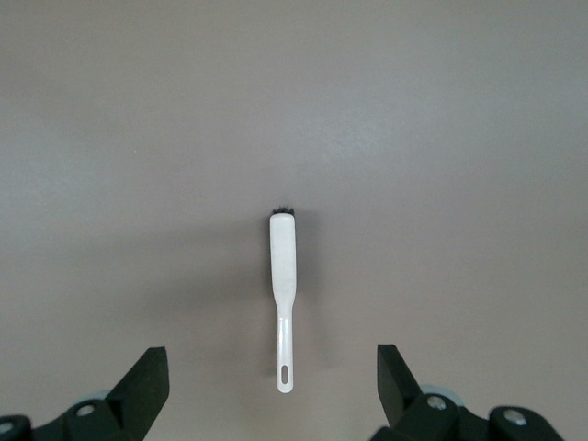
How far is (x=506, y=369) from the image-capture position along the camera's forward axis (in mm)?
624

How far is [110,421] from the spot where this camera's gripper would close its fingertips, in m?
0.077

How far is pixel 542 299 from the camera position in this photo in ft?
1.982

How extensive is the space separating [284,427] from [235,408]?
96 millimetres

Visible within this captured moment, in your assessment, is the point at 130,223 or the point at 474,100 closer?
the point at 474,100

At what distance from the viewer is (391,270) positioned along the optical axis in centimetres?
60.3

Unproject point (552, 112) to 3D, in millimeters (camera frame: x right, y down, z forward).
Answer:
(405, -173, 556)

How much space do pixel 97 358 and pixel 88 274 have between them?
0.156 meters

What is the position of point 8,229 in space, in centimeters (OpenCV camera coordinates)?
(-48.7, 1.2, 59.6)

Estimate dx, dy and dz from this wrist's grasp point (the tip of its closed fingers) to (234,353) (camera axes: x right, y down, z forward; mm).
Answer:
(-98, 173, 465)

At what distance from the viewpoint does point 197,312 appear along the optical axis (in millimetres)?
618

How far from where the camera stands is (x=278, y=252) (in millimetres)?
549

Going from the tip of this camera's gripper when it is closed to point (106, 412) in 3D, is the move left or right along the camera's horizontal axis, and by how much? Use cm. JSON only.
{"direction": "left", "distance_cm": 4.5}

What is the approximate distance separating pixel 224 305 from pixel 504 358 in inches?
19.75

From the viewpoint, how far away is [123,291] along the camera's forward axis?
61.1 centimetres

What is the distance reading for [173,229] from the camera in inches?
23.39

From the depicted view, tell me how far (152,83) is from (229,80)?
0.121 meters

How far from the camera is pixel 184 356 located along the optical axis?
2.063 feet

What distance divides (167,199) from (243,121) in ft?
0.589

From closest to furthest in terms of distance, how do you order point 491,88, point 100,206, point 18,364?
point 491,88, point 100,206, point 18,364

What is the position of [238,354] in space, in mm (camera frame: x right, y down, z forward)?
(-103, 234, 629)

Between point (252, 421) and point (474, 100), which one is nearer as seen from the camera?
point (474, 100)

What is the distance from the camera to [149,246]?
23.58 inches

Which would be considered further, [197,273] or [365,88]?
[197,273]

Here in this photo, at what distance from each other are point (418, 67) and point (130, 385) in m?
0.576

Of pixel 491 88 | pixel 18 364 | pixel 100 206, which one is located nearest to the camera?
pixel 491 88

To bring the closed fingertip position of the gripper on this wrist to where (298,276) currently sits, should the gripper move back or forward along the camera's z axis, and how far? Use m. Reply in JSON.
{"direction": "forward", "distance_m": 0.443}
